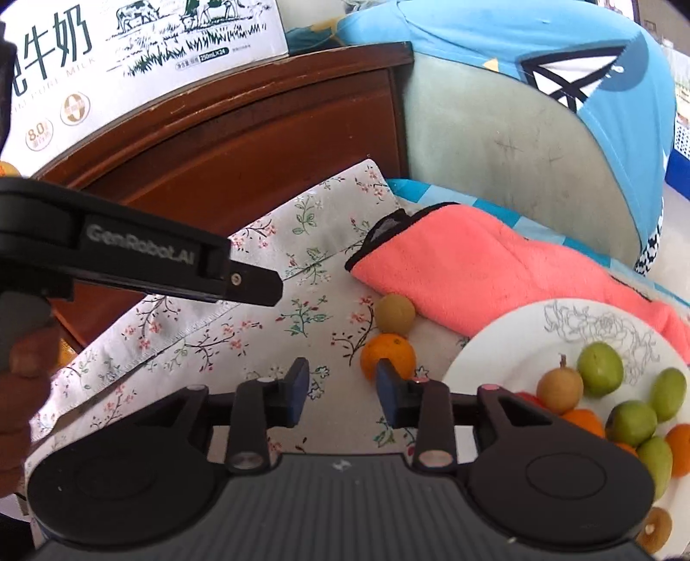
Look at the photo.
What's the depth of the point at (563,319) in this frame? 6.8 inches
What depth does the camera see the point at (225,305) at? 10.6 inches
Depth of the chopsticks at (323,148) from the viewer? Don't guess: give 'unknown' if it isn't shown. unknown
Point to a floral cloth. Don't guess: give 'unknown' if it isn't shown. (242,319)
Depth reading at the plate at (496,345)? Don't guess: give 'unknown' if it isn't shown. 6.8 inches
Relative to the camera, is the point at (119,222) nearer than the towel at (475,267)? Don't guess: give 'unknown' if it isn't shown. yep
